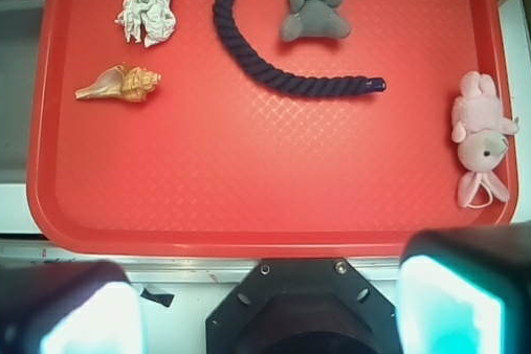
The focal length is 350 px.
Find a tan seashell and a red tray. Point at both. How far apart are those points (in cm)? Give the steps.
Tan seashell: pixel (119, 83), depth ≈ 28.6 cm
Red tray: pixel (269, 200), depth ≈ 29.8 cm
Difference across the image ≈ 16.0 cm
Depth difference = 29.8 - 28.6 = 1.2 cm
Distance = √(difference across the image² + depth difference²) = √(16.0² + 1.2²) = 16.0 cm
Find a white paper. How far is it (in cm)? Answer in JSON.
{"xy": [146, 8], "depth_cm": 29.4}
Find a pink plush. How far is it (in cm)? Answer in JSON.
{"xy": [481, 137], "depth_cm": 29.0}
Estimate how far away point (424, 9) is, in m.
0.322
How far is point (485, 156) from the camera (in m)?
0.291
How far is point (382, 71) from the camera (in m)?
0.313
